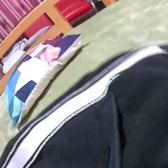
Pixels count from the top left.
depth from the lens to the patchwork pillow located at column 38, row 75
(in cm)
48.3 cm, roughly.

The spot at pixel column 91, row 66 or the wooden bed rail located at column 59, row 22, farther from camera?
The wooden bed rail located at column 59, row 22 is farther.

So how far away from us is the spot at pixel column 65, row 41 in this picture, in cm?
Approximately 52.5 cm.

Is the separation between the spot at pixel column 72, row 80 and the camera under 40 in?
Yes

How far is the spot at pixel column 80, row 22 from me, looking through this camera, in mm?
Roughly 1505 mm.

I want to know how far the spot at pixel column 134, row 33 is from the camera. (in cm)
Its depth is about 39.3 cm.

